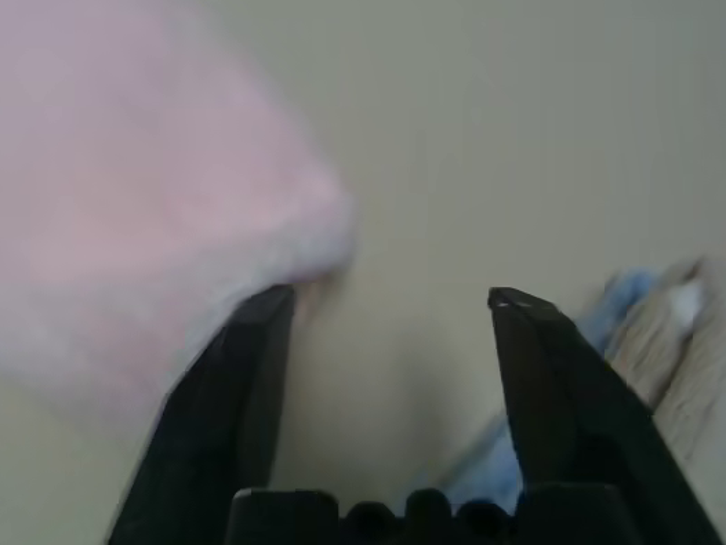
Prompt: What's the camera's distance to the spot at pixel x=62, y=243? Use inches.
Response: around 5.8 inches

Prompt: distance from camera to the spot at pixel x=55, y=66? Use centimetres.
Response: around 16.0 centimetres

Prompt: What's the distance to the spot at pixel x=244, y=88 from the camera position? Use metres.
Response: around 0.191 metres

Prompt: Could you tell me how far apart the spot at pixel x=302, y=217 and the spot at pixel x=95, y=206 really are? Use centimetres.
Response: around 6.7 centimetres

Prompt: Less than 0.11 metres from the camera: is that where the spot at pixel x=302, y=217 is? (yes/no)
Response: no

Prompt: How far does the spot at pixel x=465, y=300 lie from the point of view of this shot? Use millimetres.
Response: around 216 millimetres

